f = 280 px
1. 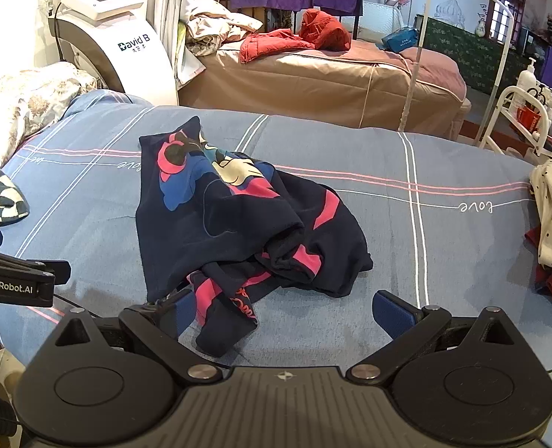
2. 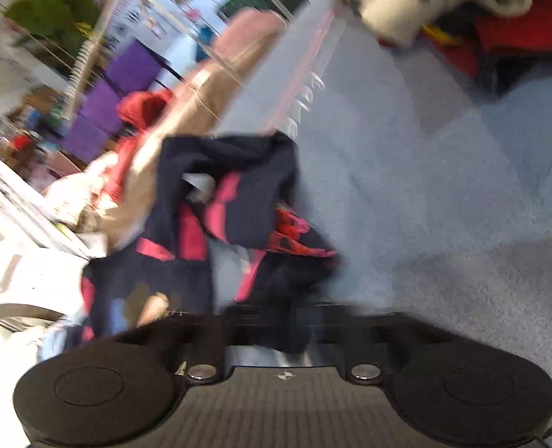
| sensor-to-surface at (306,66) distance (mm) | 276 |
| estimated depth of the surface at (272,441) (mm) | 39 |
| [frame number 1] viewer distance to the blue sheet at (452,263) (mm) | 333 |
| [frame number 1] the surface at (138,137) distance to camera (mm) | 565 |
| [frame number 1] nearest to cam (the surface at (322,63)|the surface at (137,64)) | surface at (137,64) |
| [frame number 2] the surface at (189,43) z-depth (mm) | 2352 |
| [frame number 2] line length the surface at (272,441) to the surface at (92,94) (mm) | 2257 |
